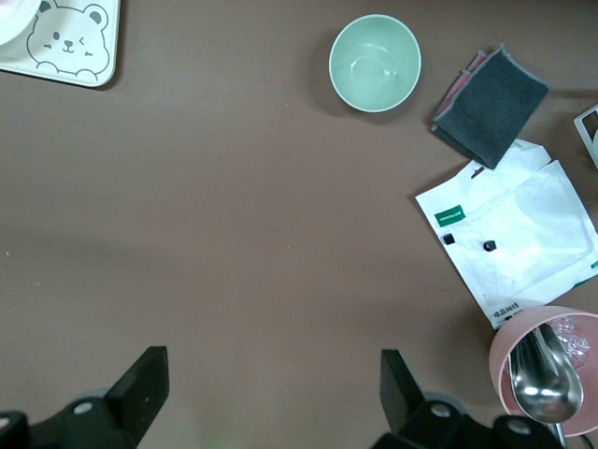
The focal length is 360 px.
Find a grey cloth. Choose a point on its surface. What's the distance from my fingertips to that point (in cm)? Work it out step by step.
Where the fingertips would meet: pixel (277, 357), depth ≈ 16.4 cm
Grey cloth: pixel (487, 112), depth ≈ 51.8 cm
Forward = object depth - fingertip depth = 51.8 - 16.4 = 35.4 cm
Right of the fingertips ≈ 27.9 cm
Down from the fingertips ≈ -22.3 cm
Distance = √(forward² + right² + down²) = √(35.4² + 27.9² + (-22.3)²) = 50.3 cm
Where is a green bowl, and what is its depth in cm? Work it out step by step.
Location: (375, 65)
Edges: (329, 63), (420, 63)
Span in the image = 420 - 329 = 91 px
True span ≈ 12.1 cm
Depth = focal length × true span / span in the image = 360 × 12.1 / 91 = 47.9 cm
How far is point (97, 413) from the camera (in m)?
0.104
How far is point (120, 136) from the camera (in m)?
0.539
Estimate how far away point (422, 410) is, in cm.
10.6
